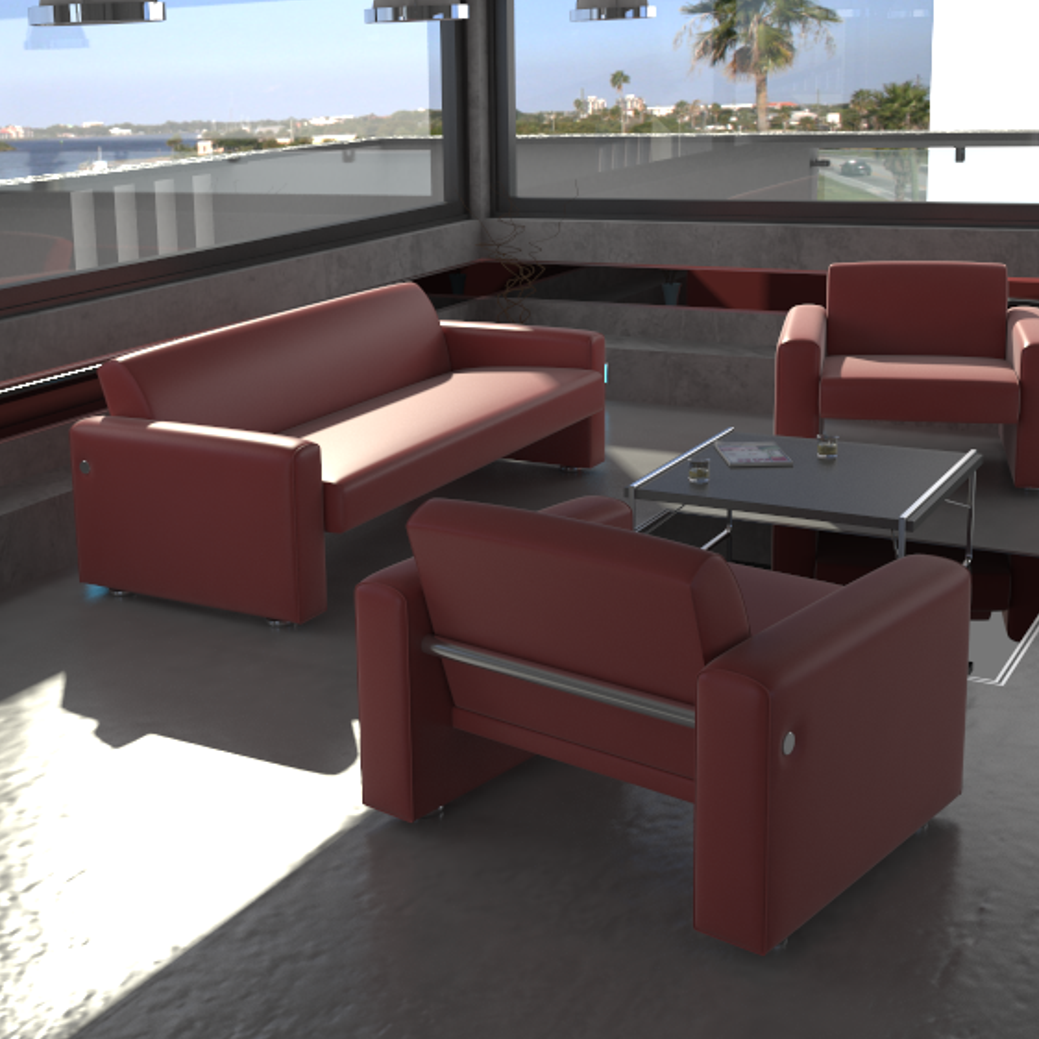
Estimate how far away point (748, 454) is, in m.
6.18
